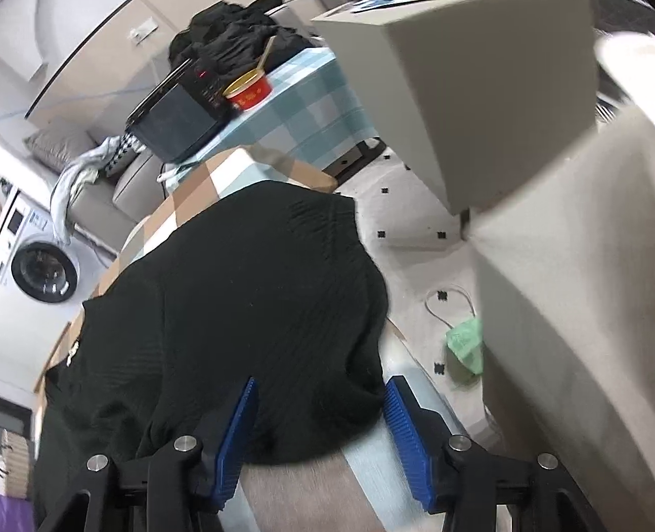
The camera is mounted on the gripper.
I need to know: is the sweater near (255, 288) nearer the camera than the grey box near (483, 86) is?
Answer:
yes
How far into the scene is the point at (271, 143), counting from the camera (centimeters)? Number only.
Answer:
75.4
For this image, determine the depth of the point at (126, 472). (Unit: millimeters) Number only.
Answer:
58
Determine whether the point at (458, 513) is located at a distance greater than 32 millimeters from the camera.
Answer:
yes
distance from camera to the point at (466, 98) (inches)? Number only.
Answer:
14.0
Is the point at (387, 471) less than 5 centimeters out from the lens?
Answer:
no
